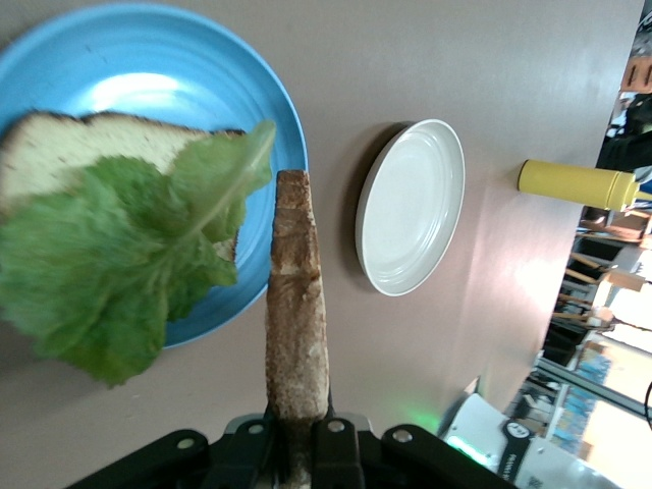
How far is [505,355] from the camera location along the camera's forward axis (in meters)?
1.090

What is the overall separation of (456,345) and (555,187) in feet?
1.130

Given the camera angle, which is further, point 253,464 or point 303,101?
point 303,101

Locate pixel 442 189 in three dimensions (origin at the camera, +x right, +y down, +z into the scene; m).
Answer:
(0.146, -0.076, 0.507)

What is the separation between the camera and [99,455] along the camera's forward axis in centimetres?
27.4

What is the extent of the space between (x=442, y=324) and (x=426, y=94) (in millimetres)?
388

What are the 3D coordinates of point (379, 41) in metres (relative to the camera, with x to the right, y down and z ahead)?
(0.046, -0.192, 0.363)

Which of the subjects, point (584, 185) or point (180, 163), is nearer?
point (180, 163)

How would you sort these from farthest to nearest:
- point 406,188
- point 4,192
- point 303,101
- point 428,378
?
1. point 428,378
2. point 406,188
3. point 303,101
4. point 4,192

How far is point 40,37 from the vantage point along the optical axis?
170 mm

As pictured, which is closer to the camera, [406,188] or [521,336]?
[406,188]

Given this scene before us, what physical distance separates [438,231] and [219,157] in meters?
0.359

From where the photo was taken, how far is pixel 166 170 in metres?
0.236

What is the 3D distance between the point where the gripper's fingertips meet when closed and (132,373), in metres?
0.119

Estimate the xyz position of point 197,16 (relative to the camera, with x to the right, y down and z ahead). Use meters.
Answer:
(-0.071, -0.124, 0.209)

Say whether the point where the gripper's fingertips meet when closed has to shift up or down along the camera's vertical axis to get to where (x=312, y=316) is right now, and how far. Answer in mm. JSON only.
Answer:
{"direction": "up", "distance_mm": 42}

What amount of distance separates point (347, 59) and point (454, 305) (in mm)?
482

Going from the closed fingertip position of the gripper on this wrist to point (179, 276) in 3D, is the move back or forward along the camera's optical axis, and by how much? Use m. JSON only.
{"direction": "forward", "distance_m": 0.078}

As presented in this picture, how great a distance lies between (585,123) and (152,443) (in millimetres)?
1207

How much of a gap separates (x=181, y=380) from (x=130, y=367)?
0.092 meters

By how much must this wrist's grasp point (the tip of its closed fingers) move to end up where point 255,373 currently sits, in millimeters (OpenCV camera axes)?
(-59, 54, 204)

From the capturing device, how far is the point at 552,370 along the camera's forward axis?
5.226 feet

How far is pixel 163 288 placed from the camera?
0.232 m

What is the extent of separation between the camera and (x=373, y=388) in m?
0.553

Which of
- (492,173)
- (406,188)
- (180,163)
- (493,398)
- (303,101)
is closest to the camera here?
(180,163)

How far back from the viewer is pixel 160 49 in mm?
221

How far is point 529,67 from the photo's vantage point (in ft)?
2.077
